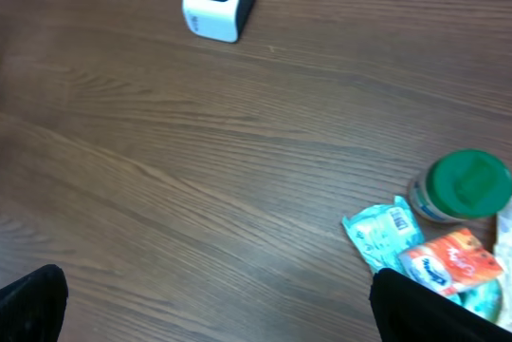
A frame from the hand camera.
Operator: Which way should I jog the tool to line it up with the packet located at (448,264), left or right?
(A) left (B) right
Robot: B
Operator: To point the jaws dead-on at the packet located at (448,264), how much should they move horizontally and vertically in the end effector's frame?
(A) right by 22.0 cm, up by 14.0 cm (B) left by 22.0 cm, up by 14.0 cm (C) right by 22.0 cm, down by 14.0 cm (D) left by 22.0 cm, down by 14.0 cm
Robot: C
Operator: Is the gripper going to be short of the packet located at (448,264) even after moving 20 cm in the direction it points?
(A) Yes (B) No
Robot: B
